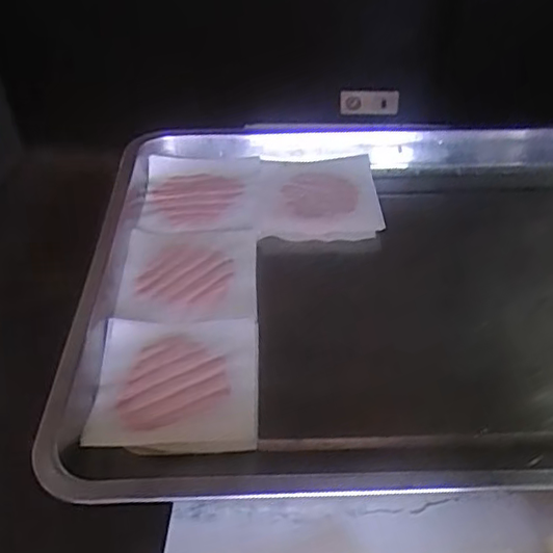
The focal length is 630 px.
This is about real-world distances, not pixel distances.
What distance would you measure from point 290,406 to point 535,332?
0.206 m

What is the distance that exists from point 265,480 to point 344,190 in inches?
12.37

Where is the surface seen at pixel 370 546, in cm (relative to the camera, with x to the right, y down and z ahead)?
(5.6, 16.1, 37.3)

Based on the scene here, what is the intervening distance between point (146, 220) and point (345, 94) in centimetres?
110.9

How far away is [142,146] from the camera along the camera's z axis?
1.989 ft

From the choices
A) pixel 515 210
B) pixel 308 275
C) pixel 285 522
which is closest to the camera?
pixel 285 522

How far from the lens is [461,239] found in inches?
22.22

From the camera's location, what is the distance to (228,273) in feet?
1.711

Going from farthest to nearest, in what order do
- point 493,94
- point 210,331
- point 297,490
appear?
point 493,94 > point 210,331 > point 297,490

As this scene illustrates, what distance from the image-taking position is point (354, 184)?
596 mm

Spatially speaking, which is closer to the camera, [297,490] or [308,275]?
[297,490]

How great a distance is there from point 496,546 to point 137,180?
0.430 m

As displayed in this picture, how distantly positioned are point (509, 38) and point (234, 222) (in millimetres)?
1255

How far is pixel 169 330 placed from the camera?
0.480 meters

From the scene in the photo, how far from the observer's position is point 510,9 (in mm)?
1579

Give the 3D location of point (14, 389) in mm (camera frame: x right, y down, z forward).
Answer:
(-640, 276, 1568)

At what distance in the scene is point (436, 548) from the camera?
1.212ft

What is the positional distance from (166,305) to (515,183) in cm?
35.9

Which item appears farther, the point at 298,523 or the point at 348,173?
the point at 348,173

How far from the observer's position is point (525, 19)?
1565 millimetres

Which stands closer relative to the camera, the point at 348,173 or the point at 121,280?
the point at 121,280

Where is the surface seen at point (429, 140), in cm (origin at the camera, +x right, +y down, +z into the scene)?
(15.3, -13.5, 62.6)

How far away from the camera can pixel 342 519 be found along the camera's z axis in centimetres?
38.6
